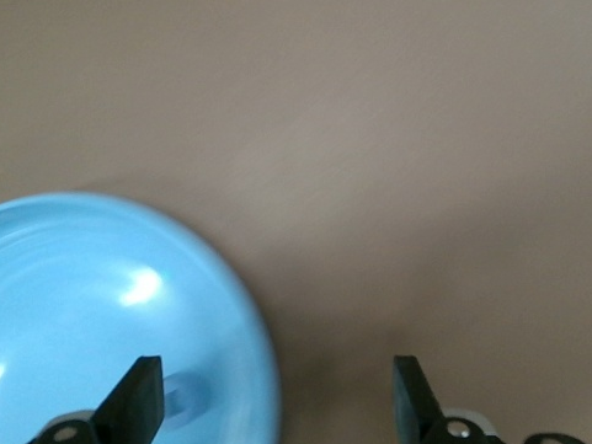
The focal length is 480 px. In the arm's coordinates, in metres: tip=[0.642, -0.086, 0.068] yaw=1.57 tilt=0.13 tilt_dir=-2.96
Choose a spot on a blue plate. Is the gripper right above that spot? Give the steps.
Blue plate: pixel (40, 297)
Where the gripper would land: (291, 321)
Offset right in the image ≈ -0.126 m
Offset up in the image ≈ 0.015 m
Image right, in the arm's axes = (cos(yaw), sin(yaw)) = (cos(1.57), sin(1.57)) = (0.001, 1.000)
Image up, in the arm's axes = (-sin(yaw), cos(yaw)) = (-1.000, 0.001)
Move = offset right * image right + offset up * image up = -0.126 * (0.001, 1.000) + 0.015 * (-1.000, 0.001) = (-0.015, -0.126) m
Target = tip + move = (0.642, -0.086) + (-0.015, -0.126) = (0.627, -0.212) m
Length of the move = sqrt((-0.015)^2 + (-0.126)^2) = 0.127 m
Lined up (within 0.02 m)? 0.127 >= 0.02, so no
